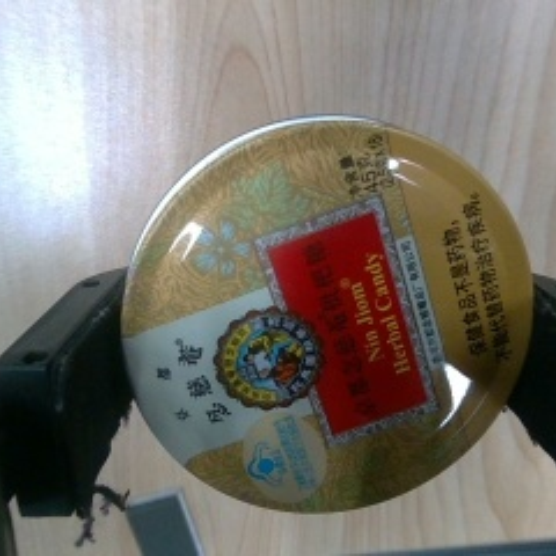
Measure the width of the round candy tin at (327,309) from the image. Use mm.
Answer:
67 mm
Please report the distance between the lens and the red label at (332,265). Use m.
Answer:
0.078 m
